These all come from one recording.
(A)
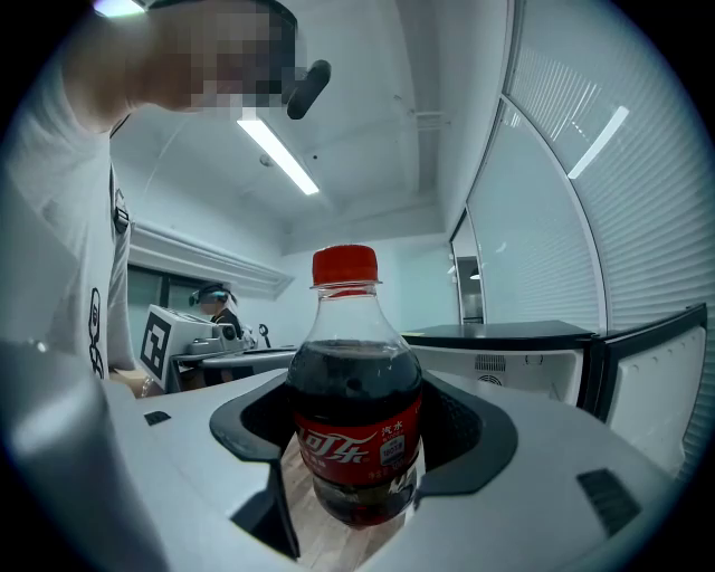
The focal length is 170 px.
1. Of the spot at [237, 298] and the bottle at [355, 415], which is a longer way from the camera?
The spot at [237, 298].
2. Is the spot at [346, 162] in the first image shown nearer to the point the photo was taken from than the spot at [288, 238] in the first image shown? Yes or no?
Yes.
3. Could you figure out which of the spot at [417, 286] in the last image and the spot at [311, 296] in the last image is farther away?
The more distant is the spot at [311, 296] in the last image.
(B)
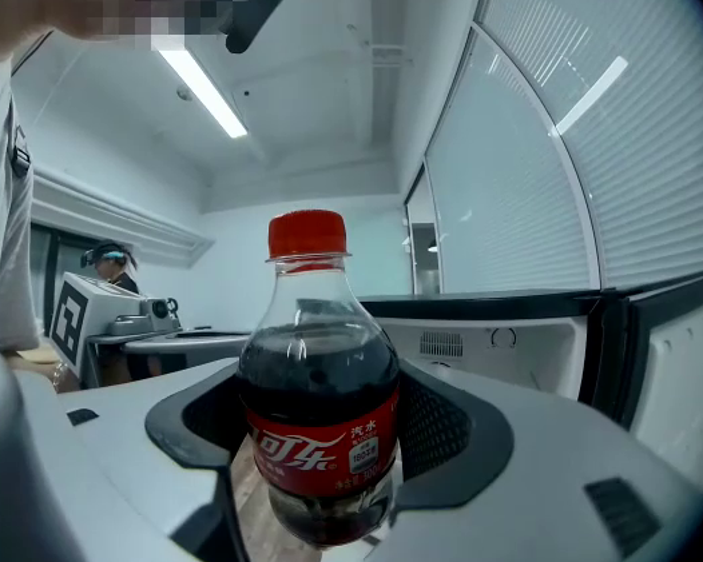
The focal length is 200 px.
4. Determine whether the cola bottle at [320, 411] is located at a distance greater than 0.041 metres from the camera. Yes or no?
Yes.
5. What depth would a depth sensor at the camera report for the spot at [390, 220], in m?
I'd say 2.33 metres.
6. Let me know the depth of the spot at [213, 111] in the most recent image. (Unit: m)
Estimated at 1.03 metres.
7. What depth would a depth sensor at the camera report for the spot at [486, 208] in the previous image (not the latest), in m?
Approximately 1.05 metres.
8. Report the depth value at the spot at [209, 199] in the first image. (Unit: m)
The spot at [209, 199] in the first image sits about 1.74 metres away.
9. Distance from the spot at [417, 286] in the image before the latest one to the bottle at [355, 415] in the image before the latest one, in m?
Approximately 2.37 metres.
